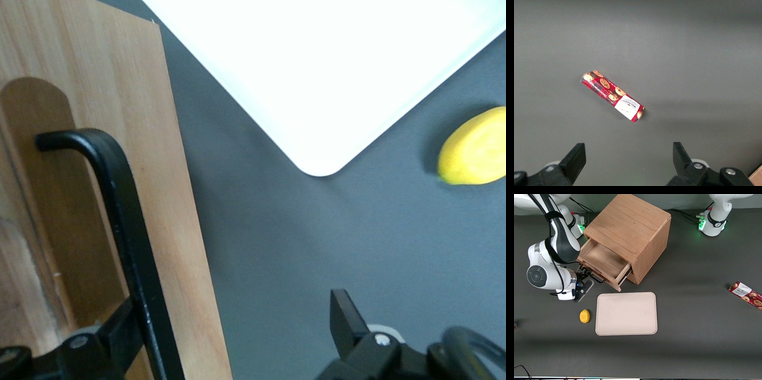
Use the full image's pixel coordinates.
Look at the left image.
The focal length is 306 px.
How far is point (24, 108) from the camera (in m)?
0.12
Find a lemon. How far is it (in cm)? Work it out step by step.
Position in the image: (474, 147)
Opposite edges: (471, 119), (471, 183)
Span in the image = 183 - 119 = 64 px
True span ≈ 6.0 cm
Distance from the camera = focal length · true span / span in the image = 306 · 6.0 / 64 = 28.7 cm
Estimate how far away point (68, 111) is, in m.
0.14
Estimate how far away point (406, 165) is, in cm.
32.9
